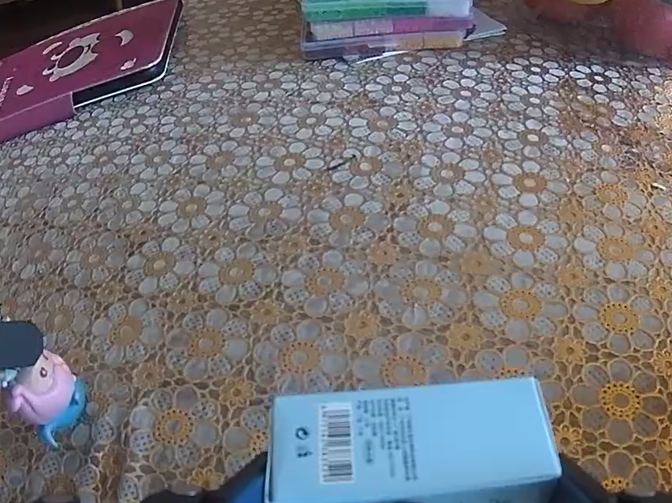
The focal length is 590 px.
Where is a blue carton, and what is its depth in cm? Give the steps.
Position in the image: (458, 458)
Opposite edges: (267, 475), (556, 452)
Span in the image = sqrt((556 - 267)^2 + (475 - 452)^2) = 290 px
Real span ≈ 6.3 cm
Depth = focal length * real span / span in the image = 590 * 6.3 / 290 = 12.8 cm
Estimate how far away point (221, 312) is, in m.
0.286
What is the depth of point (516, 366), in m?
0.263
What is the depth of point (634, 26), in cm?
40.1
